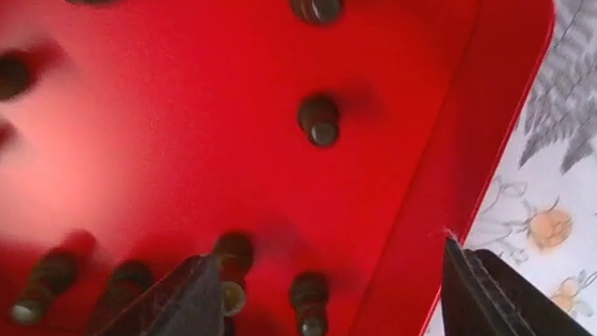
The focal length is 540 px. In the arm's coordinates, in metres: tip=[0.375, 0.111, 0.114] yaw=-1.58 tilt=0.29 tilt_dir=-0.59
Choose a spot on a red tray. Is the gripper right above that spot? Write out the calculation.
Red tray: pixel (493, 76)
Where the gripper would land: (303, 132)
Offset right in the image: about 0.057 m
Offset up in the image: about 0.024 m
Image right, in the arm's axes = (cos(yaw), sin(yaw)) = (cos(-1.58), sin(-1.58)) = (-0.009, -1.000)
Image up, in the arm's axes = (-sin(yaw), cos(yaw)) = (1.000, -0.009)
Move = offset right * image right + offset up * image up = 0.057 * (-0.009, -1.000) + 0.024 * (1.000, -0.009) = (0.023, -0.057) m
Goal = tip + move = (0.375, 0.111) + (0.023, -0.057) = (0.398, 0.054) m
Length of the move = sqrt(0.023^2 + (-0.057)^2) = 0.061 m
Lined up (within 0.02 m)? 0.061 >= 0.02, so no
